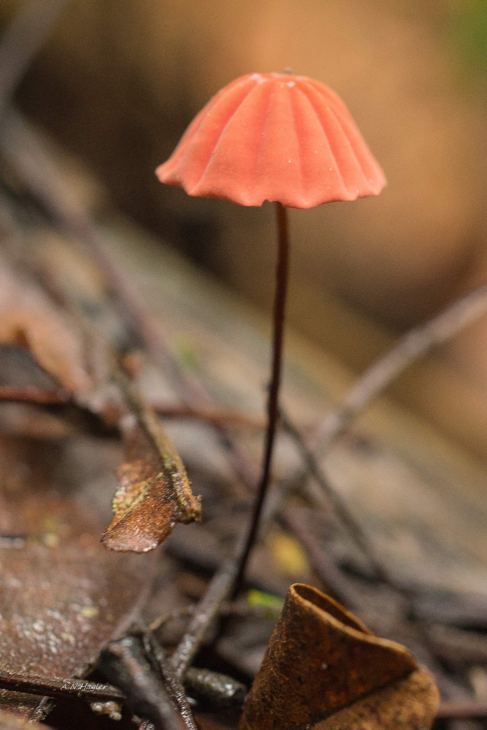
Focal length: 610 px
Input: Camera-to-curled dried brown leaf at x=148, y=493 range? I need it in centimeters.
Output: 3.9 centimetres
Input: Please report the distance between the lens and the thin dark mushroom stem at x=275, y=383. I need it in centimeters.
Output: 4.6 centimetres
Input: Looking at this photo, what's the depth of the thin twig at x=219, y=591? I need it in centimeters.
Output: 4.8 centimetres
